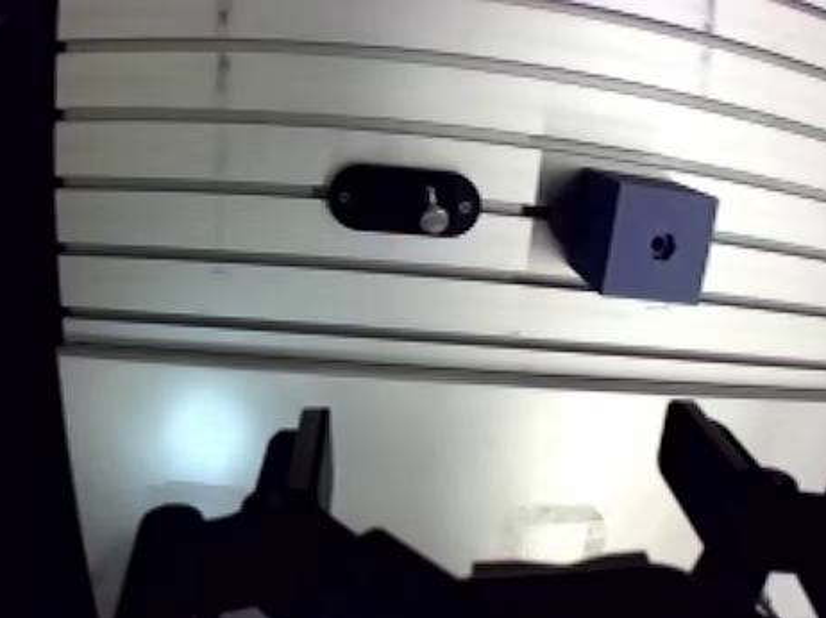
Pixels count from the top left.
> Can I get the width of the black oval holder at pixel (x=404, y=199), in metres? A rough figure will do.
0.05 m
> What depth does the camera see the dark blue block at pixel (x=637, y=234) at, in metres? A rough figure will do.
0.41 m
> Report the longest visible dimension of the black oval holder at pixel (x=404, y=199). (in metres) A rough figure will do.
0.11 m
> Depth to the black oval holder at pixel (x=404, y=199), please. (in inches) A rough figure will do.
18 in
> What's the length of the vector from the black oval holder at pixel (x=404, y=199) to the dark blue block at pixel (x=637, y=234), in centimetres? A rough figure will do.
16 cm
